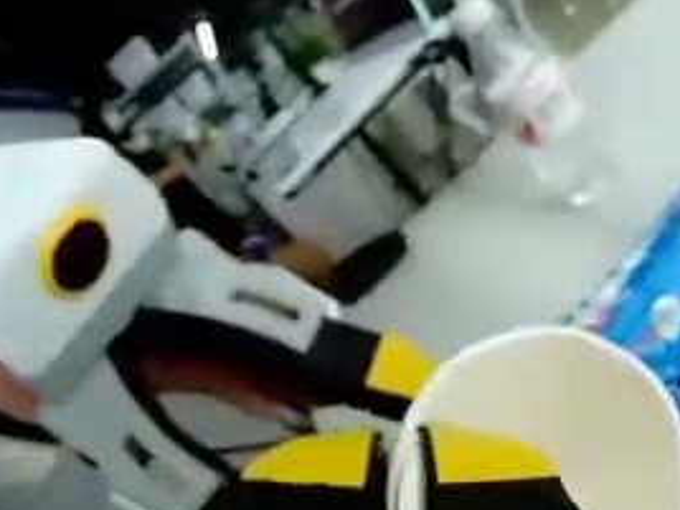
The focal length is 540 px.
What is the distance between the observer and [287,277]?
7.51 inches

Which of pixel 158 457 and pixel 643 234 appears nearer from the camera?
pixel 158 457

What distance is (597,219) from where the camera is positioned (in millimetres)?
360

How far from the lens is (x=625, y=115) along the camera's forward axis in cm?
42.7

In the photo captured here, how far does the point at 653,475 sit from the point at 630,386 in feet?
0.08

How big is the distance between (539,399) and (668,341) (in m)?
0.14

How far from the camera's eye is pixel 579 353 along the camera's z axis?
11.1cm

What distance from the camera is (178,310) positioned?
181mm

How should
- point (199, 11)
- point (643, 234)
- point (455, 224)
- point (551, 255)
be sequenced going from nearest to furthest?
point (643, 234), point (551, 255), point (455, 224), point (199, 11)

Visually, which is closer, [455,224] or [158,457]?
[158,457]

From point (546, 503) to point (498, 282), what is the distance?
0.34m

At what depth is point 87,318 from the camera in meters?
0.15

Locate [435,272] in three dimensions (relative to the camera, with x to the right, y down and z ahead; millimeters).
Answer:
(87, 17, 487)

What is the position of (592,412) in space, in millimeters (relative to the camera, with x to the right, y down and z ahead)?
(58, 39, 113)

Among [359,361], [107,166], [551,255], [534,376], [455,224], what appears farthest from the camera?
[455,224]

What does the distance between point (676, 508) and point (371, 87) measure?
0.55 metres

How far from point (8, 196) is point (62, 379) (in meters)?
0.06

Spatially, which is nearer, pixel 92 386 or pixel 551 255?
pixel 92 386

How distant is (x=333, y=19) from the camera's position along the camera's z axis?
2.660ft

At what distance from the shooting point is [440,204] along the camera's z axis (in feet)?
1.96

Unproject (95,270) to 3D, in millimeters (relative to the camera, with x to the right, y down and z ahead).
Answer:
(-72, 6, 146)

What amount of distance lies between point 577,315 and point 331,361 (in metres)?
0.17

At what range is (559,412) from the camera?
0.12m
